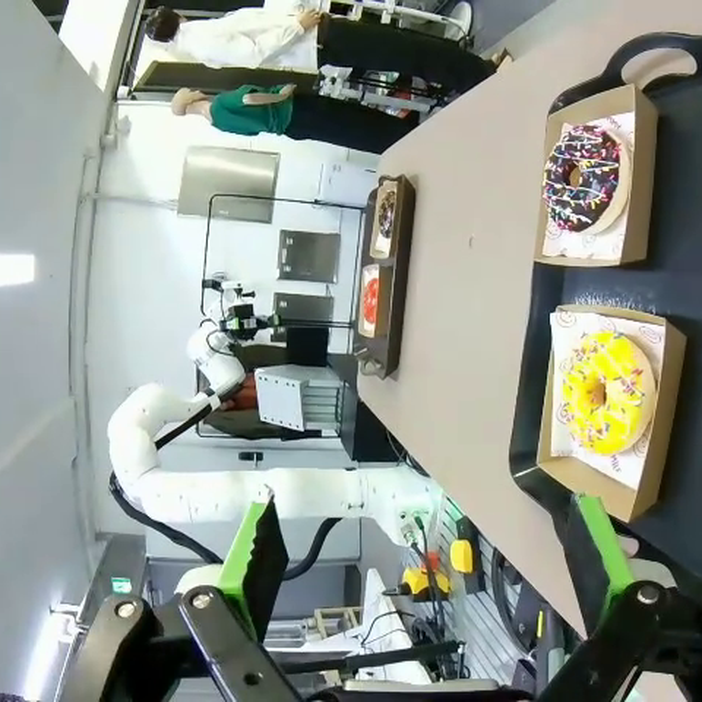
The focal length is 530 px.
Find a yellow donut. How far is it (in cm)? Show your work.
Location: (610, 379)
Edge pixels: (609, 332), (609, 454)
Apparent span = 454 - 332 = 122 px
True span ~ 9.0 cm
Depth = focal length * true span / apparent span = 530 * 9.0 / 122 = 39.1 cm
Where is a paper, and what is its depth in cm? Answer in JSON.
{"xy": [623, 467], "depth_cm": 37.1}
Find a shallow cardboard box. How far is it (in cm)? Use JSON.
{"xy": [623, 503], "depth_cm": 35.6}
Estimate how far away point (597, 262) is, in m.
0.403
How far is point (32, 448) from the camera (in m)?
2.885
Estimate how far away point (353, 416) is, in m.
2.017
